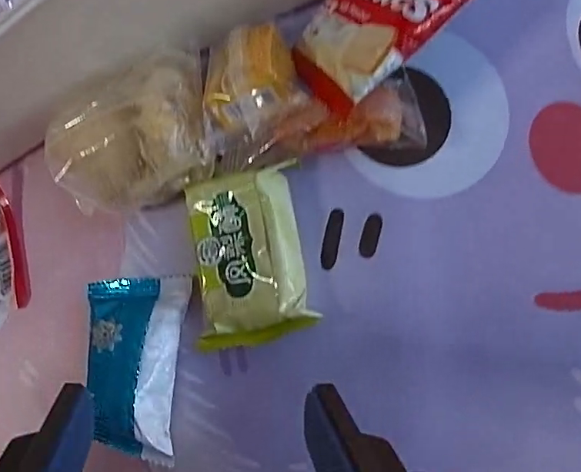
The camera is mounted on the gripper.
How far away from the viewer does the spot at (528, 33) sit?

6.0 inches

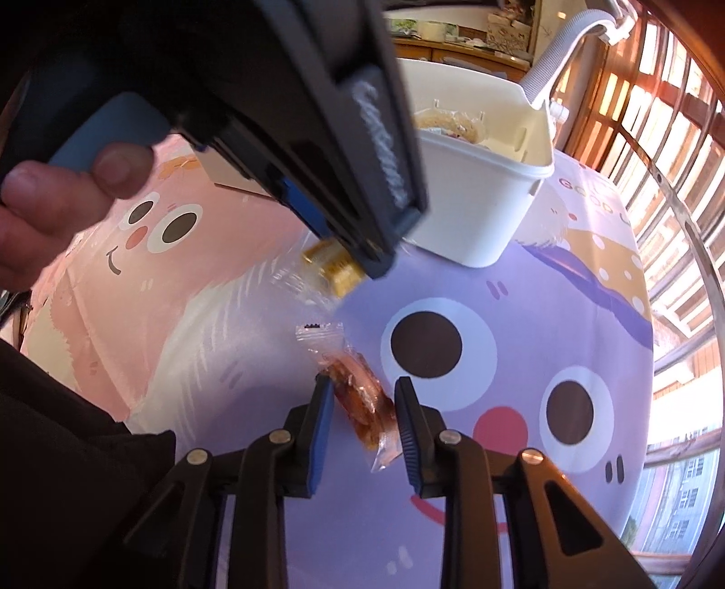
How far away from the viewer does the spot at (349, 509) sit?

4.3 inches

